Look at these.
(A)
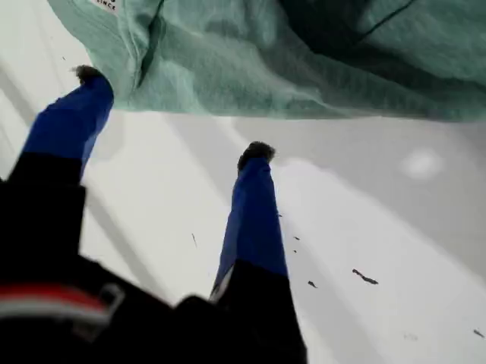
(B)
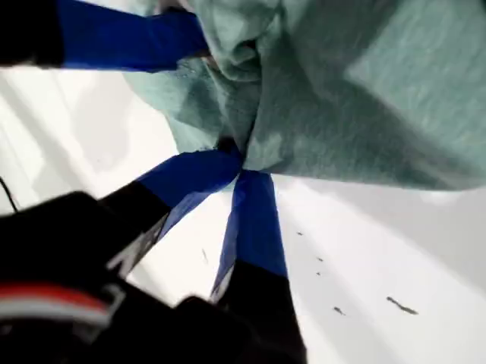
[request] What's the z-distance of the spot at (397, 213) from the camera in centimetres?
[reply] Roughly 14.1 centimetres.
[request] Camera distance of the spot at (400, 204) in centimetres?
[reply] Roughly 13.8 centimetres.
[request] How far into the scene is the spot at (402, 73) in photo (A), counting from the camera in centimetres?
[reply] Roughly 12.7 centimetres.
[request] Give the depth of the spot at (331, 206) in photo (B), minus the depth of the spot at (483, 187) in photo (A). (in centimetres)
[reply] 2.4 centimetres.
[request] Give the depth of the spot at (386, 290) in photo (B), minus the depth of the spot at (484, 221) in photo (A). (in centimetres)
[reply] 2.8 centimetres.
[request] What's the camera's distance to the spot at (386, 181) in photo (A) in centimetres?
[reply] Roughly 15.1 centimetres.
